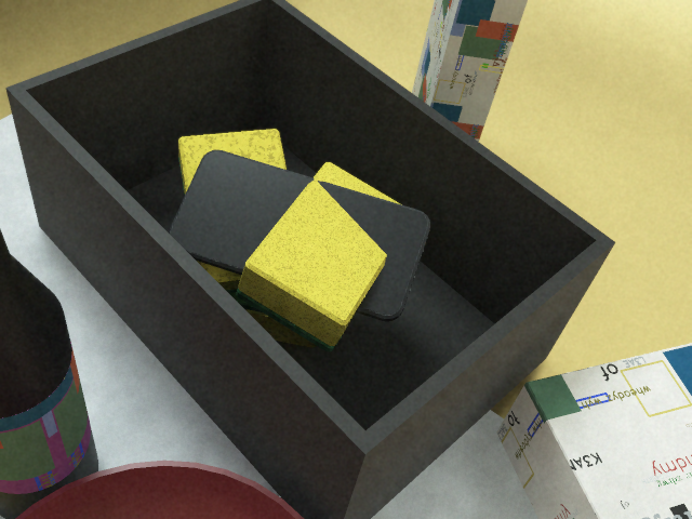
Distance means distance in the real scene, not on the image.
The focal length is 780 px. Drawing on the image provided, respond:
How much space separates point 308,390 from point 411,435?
2.37 inches

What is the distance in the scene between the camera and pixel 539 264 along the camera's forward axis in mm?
482

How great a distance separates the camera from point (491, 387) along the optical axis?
45.2 centimetres

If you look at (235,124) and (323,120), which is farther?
(235,124)

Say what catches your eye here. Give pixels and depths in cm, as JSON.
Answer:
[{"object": "sponge", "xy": [315, 263], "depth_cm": 43.4}]

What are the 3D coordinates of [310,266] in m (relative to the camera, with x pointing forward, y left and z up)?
(0.432, 0.019, -0.004)

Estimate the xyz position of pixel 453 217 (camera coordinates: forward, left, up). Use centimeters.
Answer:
(51.9, -7.1, 2.8)

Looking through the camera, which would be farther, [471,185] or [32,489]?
[471,185]

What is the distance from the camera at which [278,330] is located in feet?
1.629

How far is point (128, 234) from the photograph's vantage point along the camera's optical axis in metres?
0.422

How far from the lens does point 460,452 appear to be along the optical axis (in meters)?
0.477

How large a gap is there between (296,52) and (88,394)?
0.272m

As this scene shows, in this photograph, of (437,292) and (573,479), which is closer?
(573,479)

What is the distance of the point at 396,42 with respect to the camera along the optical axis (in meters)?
0.749

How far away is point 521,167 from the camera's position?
0.657 m

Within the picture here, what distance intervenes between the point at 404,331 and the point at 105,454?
0.668ft

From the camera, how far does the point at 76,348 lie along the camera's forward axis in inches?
19.21

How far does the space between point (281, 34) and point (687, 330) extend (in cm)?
36.1
